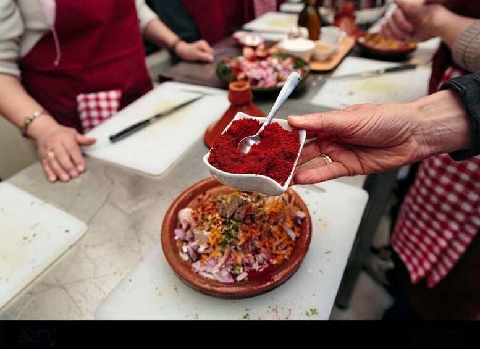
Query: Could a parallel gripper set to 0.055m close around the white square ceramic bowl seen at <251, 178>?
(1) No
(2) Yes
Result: 1
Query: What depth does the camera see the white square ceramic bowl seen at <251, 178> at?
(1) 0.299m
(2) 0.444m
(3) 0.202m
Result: 2
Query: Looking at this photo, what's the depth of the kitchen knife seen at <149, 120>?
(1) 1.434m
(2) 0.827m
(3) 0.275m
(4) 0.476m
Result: 2
